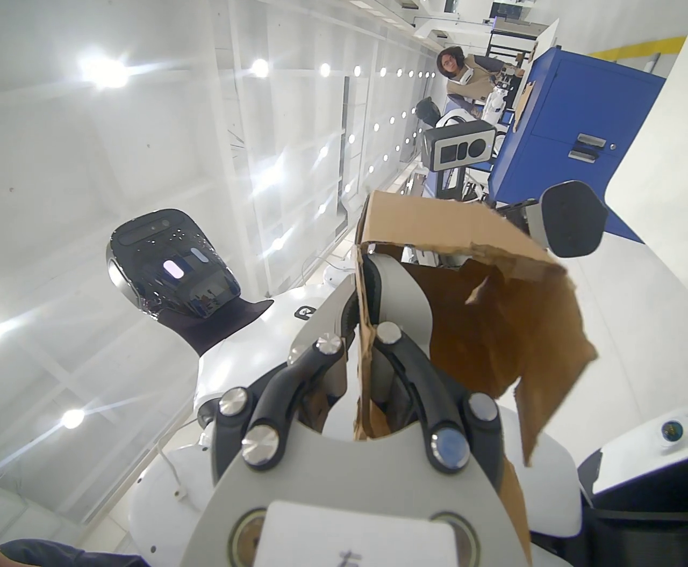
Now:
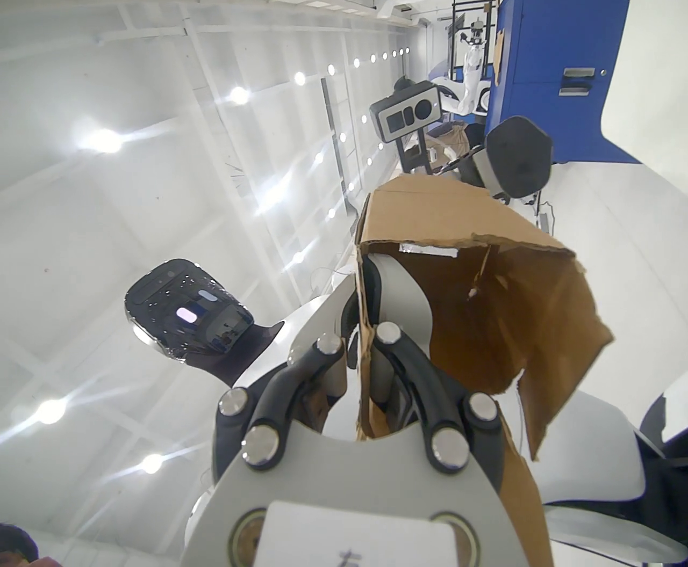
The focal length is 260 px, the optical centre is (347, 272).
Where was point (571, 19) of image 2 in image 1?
[597, 91]
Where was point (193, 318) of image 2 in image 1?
[180, 274]
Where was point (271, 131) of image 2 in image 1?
[283, 112]
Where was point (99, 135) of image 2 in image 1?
[106, 64]
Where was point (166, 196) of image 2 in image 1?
[158, 145]
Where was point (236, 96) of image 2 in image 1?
[258, 69]
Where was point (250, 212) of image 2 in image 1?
[243, 187]
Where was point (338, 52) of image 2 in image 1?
[368, 57]
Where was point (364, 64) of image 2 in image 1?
[390, 76]
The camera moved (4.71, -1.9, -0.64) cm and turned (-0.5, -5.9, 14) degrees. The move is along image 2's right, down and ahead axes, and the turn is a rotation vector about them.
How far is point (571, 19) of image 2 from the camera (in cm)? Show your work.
In image 1: (597, 91)
Lens distortion: too large to triangulate
Depth ≈ 80.3 cm
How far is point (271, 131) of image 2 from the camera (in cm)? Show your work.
In image 1: (283, 112)
Lens distortion: small
With the camera's turn undone = (283, 112) rotated by (0.5, 5.9, -14) degrees = (274, 130)
Shift in x = 274 - 271 = 3 px, too small to triangulate
Depth ≈ 436.7 cm
